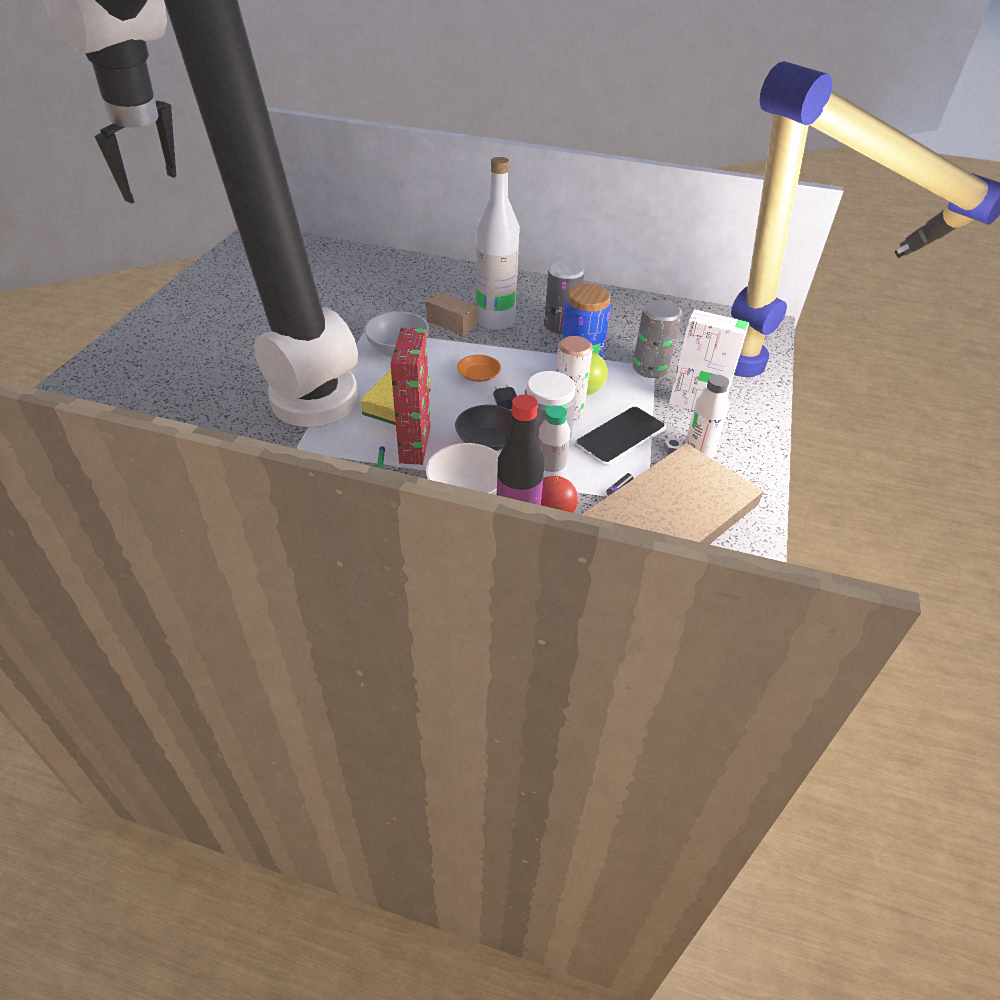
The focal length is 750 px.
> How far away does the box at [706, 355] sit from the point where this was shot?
roughly 3.9 feet
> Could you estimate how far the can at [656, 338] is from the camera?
roughly 4.2 feet
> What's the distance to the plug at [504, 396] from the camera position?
roughly 4.1 feet
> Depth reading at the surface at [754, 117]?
roughly 14.0 feet
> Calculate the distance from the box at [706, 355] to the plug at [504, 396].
roughly 1.1 feet
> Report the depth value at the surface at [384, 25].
roughly 10.3 feet
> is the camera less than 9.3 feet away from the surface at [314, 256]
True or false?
true
